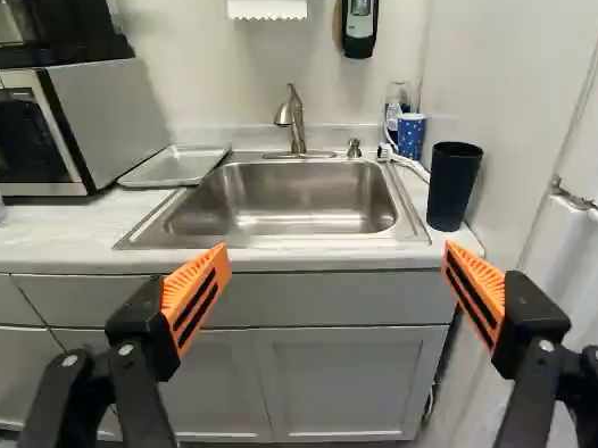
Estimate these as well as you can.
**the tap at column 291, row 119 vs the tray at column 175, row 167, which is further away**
tray

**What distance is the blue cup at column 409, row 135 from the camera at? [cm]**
82.8

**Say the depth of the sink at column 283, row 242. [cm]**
53.2

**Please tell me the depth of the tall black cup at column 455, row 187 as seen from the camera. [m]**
0.506

